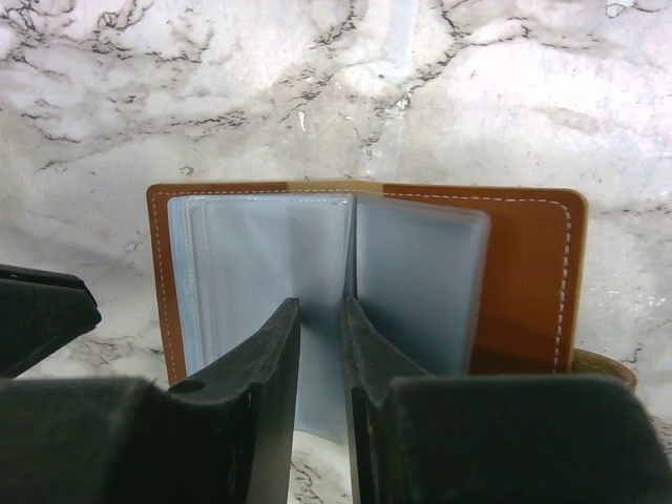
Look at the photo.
depth order the point at 203,132 vs the point at 614,255 - farther ... the point at 203,132
camera range to the point at 353,120 ... 144 millimetres
camera-to-point at 582,308 distance ... 141 millimetres
the point at 469,315-the point at 437,435 closer to camera ... the point at 437,435
the point at 438,152 camera distance ... 140 millimetres
Euclidean the point at 614,255–the point at 437,435 ... 133 millimetres
